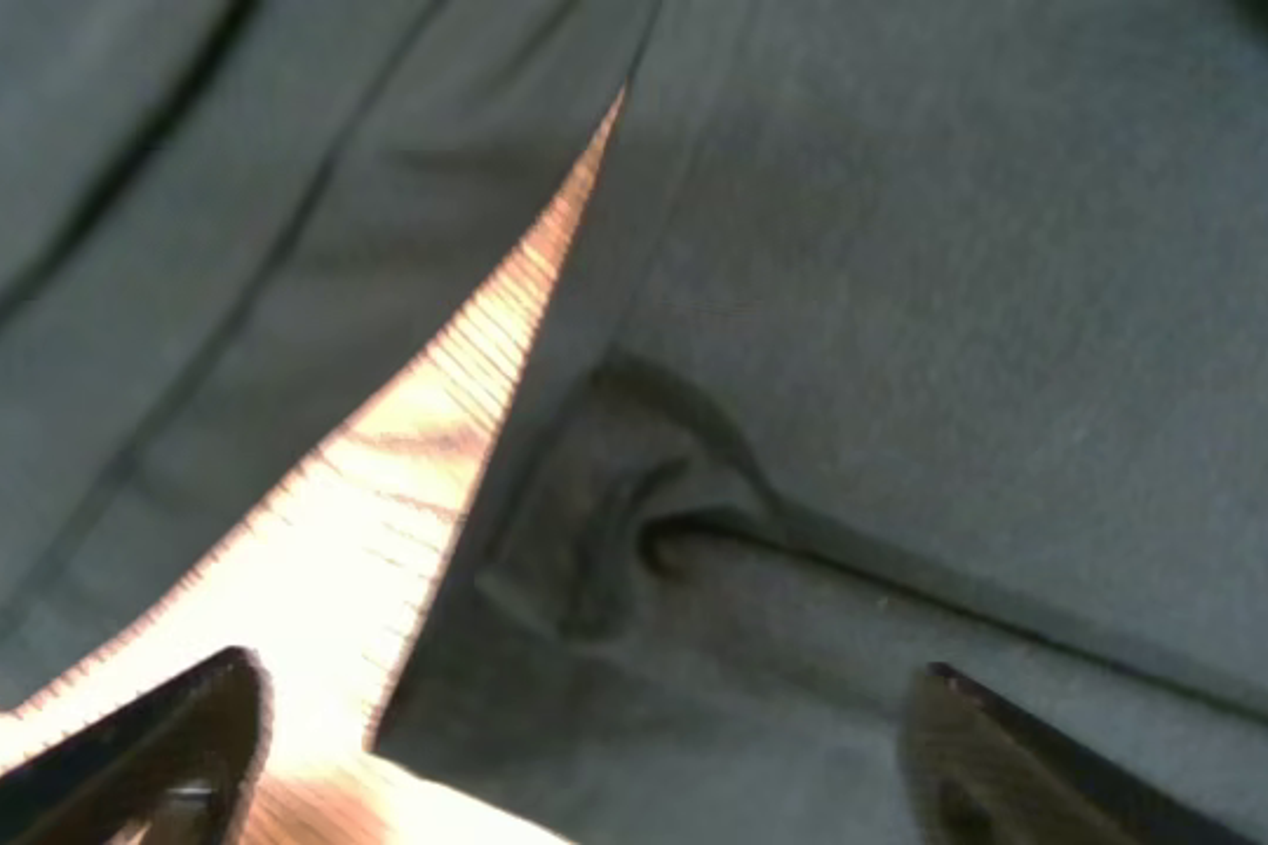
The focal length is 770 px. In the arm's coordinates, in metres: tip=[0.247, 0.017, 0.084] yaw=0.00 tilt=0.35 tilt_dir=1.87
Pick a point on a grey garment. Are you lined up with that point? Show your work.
Grey garment: at (923, 430)
Where the gripper would land: (624, 522)
Gap right in the image ≈ 0.068 m
Gap up in the image ≈ 0.024 m
Image right, in the arm's axes = (cos(yaw), sin(yaw)) = (cos(0.00), sin(0.00)) = (1.000, 0.000)
Image up, in the arm's axes = (-sin(yaw), cos(yaw)) = (0.000, 1.000)
Move = gap right × image right + gap up × image up = 0.068 × (1.000, 0.000) + 0.024 × (0.000, 1.000) = (0.068, 0.024) m
New position = tip + move = (0.247, 0.017) + (0.068, 0.024) = (0.315, 0.041) m
Distance to move = √(0.068² + 0.024²) = 0.072 m
Lined up (within 0.02 m)? 0.072 ≥ 0.02, so no
